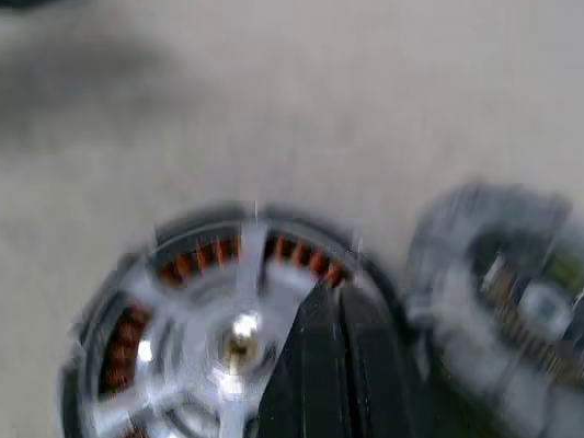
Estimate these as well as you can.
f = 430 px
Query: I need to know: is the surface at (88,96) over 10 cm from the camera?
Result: yes
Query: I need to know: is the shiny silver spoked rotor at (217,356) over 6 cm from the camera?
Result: yes
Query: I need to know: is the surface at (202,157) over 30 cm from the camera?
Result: no
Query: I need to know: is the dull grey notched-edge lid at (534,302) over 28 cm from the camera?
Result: no
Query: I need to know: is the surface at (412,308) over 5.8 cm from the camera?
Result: yes
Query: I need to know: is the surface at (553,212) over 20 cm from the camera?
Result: no
